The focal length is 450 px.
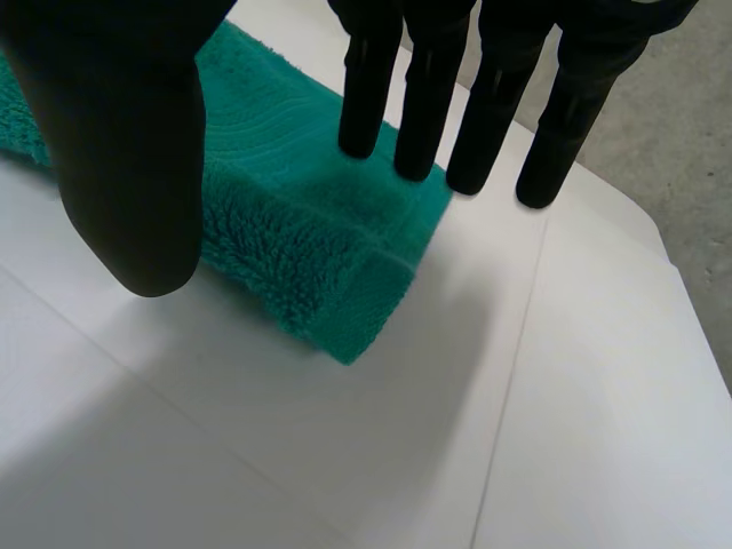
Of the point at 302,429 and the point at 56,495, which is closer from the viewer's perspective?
the point at 56,495

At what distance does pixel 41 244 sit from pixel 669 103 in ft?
1.900

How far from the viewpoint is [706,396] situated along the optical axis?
233mm

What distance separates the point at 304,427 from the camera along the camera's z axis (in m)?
0.116

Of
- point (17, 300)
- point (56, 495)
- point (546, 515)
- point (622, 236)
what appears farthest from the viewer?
point (622, 236)

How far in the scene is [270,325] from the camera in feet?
0.445

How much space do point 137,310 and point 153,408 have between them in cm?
2.9

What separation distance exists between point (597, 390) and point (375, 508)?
0.413 ft

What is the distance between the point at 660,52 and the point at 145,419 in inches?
22.70

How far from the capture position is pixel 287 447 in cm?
11.0

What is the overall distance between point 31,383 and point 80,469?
0.073ft

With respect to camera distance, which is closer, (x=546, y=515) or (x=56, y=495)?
(x=56, y=495)

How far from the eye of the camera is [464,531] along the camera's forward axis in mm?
115

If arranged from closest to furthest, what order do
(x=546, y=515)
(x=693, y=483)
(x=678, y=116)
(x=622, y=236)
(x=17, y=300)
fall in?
(x=17, y=300), (x=546, y=515), (x=693, y=483), (x=622, y=236), (x=678, y=116)

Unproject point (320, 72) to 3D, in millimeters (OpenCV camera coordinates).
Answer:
(-30, -144, 327)

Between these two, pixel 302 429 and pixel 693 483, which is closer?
pixel 302 429

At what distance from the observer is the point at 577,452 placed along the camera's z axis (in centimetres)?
15.6

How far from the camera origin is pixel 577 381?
0.188 meters

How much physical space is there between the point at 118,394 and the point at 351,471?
5.8cm

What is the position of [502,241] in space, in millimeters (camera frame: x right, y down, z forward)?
(79, -16, 252)

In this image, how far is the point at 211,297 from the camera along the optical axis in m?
0.132

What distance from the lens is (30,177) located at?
0.133m

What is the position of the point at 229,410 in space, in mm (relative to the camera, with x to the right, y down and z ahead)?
(-33, 34, 110)
